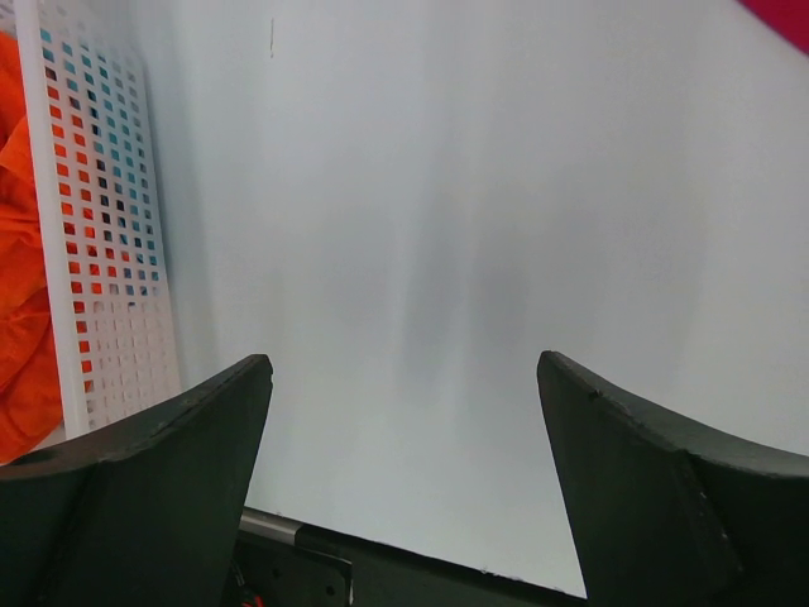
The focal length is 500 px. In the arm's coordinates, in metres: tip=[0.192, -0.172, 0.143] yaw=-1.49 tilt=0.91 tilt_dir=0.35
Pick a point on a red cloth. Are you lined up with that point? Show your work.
Red cloth: at (781, 22)
Spot straight below the gripper: (485, 335)
Offset right in the image: about 0.136 m
Offset up in the image: about 0.144 m
Image right, in the arm's axes = (cos(yaw), sin(yaw)) = (cos(-1.49), sin(-1.49)) = (0.081, -0.997)
Image up, in the arm's axes = (-sin(yaw), cos(yaw)) = (0.997, 0.081)
Move = offset right * image right + offset up * image up = 0.136 * (0.081, -0.997) + 0.144 * (0.997, 0.081) = (0.155, -0.124) m
Goal = tip + move = (0.192, -0.172) + (0.155, -0.124) = (0.347, -0.296) m
Distance to move = sqrt(0.155^2 + (-0.124)^2) = 0.198 m
Lined up (within 0.02 m)? 0.198 >= 0.02, so no
